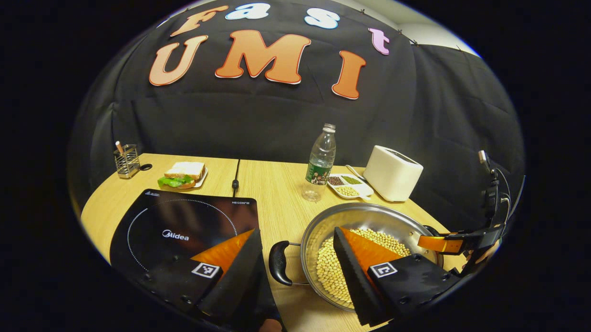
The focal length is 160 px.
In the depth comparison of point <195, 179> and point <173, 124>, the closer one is point <195, 179>.
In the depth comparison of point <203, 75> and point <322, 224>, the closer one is point <322, 224>.
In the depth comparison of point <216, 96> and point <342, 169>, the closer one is point <216, 96>.
